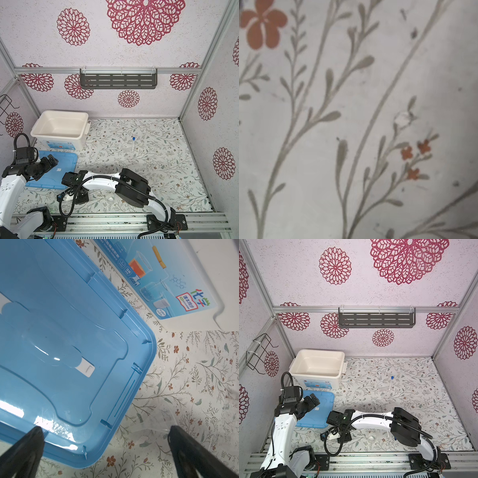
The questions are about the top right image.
Operator: Please tell me the depth of the spot at pixel (249, 99) as seen from the camera. Use centimeters. Return JSON.
Robot: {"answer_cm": 9.0}
Operator: Taking depth into account, what's the distance between the spot at pixel (249, 99) and the spot at pixel (358, 76) in centimeters? Return JSON.
Robot: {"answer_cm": 3.5}
Operator: the depth at the spot at pixel (401, 126) in centimeters? Return JSON.
Robot: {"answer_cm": 8.8}
Operator: Range to the spot at pixel (358, 76) in centimeters? Return JSON.
Robot: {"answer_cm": 8.7}
